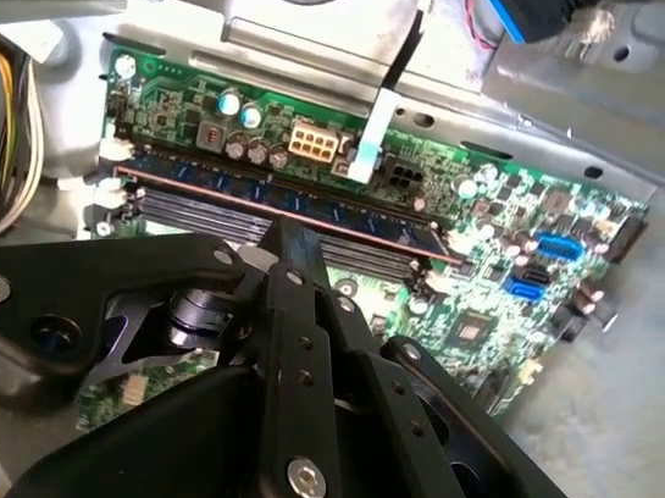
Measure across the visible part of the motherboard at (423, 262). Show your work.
Physical span: about 23.5 cm
Endpoints: (124, 179), (614, 315)
Span in pixels = sqrt((614 - 124)^2 + (315 - 179)^2) = 509 px
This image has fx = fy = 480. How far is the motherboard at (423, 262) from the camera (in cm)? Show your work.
Distance from the camera = focal length * physical span / span in pixels = 480 * 23.5 / 509 = 22.2 cm
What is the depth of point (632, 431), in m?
0.204
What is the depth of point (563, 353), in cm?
24.9
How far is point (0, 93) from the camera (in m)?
0.203
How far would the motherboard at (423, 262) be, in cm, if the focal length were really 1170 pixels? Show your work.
Distance from the camera = focal length * physical span / span in pixels = 1170 * 23.5 / 509 = 54.0 cm
